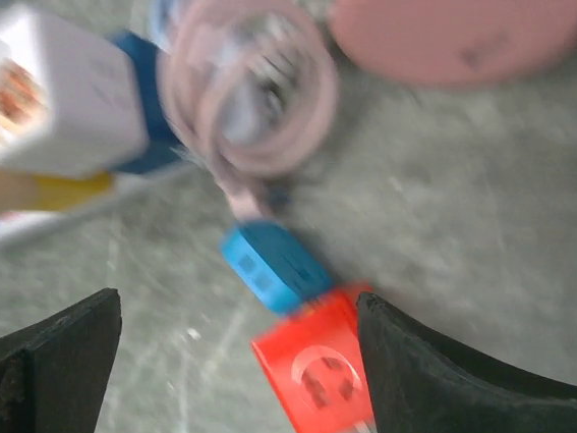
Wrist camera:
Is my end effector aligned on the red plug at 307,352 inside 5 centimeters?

No

